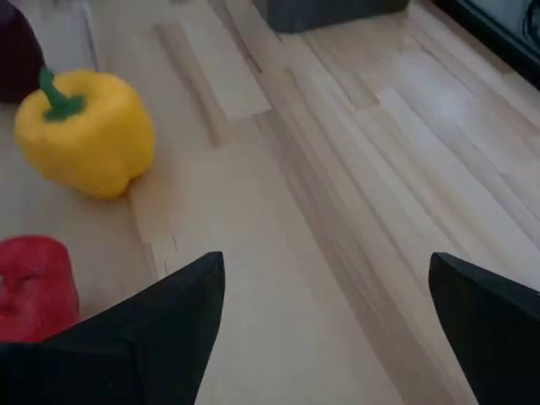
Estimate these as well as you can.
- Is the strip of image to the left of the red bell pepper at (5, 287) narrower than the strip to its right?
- Yes
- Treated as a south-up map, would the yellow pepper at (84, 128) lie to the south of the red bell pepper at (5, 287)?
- Yes
